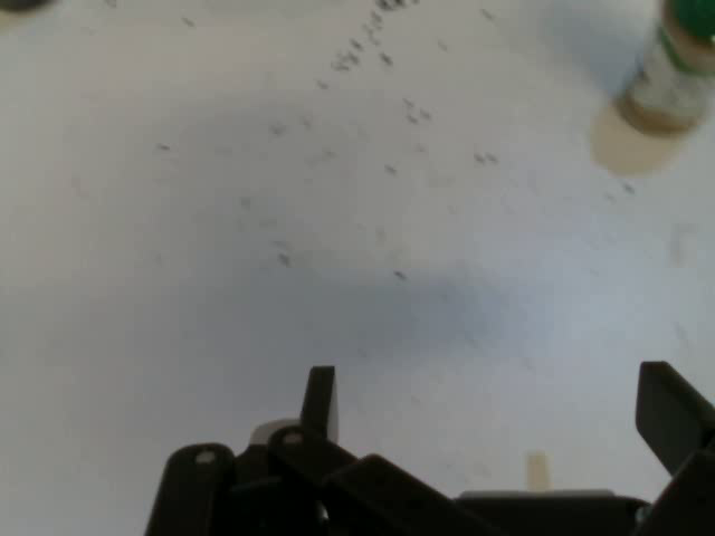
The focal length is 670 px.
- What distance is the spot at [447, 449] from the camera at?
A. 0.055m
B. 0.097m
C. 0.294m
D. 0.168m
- C
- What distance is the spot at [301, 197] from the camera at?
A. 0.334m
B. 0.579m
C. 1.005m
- A
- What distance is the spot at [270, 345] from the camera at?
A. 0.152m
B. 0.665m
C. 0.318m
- C
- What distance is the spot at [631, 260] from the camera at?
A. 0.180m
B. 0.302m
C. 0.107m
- B
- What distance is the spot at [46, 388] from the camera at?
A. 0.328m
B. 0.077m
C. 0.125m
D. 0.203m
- A
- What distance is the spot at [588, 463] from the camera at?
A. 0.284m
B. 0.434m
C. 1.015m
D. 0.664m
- A
